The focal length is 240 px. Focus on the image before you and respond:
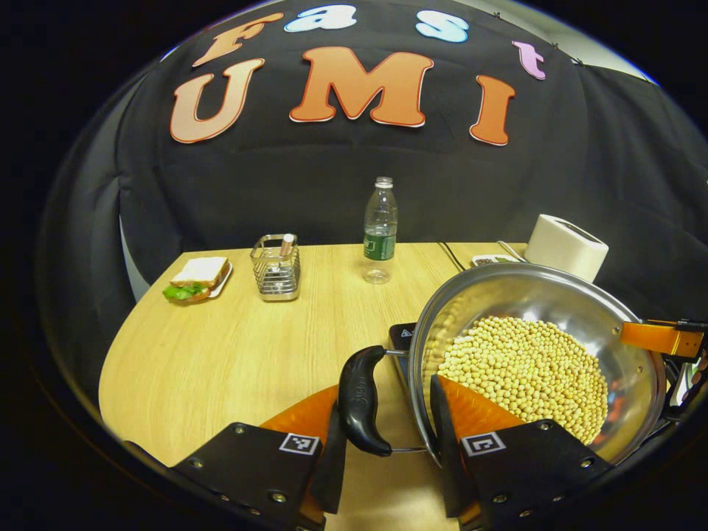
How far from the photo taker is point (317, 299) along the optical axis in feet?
1.368

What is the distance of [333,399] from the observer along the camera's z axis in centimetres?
11.1

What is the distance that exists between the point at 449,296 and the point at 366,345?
0.624ft

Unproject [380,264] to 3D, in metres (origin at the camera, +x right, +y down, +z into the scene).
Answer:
(0.050, -0.002, 0.442)

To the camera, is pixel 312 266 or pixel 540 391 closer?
pixel 540 391

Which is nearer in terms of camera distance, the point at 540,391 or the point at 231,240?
the point at 540,391

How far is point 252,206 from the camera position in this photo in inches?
24.38

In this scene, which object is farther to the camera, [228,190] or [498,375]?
[228,190]

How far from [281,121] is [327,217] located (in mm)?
341

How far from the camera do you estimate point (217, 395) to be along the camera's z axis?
0.742 ft

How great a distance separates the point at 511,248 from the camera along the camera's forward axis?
22.86 inches

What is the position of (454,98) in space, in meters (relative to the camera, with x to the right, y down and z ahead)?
(0.254, -0.540, 0.454)

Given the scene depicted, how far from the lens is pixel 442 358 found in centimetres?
17.0

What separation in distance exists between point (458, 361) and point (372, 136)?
593 mm

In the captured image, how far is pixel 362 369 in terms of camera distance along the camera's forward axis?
120 millimetres

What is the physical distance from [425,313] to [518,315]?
0.476ft

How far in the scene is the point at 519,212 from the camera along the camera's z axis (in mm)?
678

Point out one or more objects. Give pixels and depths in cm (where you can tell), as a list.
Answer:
- black side handle (361, 398): 9.9 cm
- wire basket (276, 267)
- plate (218, 289): 42.2 cm
- clear water bottle (380, 231)
- steel pot (580, 310): 16.3 cm
